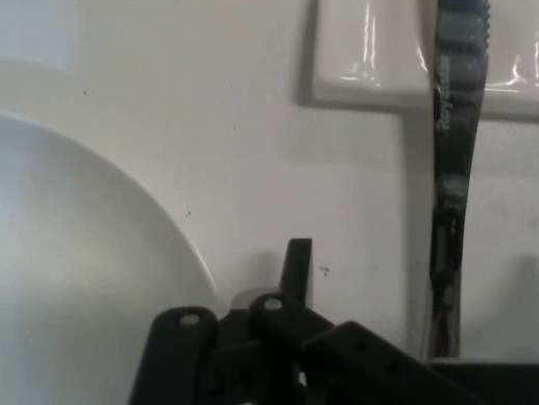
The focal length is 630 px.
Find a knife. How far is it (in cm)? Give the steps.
Pixel: (458, 113)
Edge pixels: (433, 129), (475, 131)
Span in pixels = sqrt((475 - 433)^2 + (131 - 129)^2) = 42 px
Physical span: about 1.3 cm
Distance from the camera = focal length * physical span / span in pixels = 630 * 1.3 / 42 = 19.5 cm
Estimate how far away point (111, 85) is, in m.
0.21
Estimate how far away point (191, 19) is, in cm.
22.0
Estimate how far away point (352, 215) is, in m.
0.22
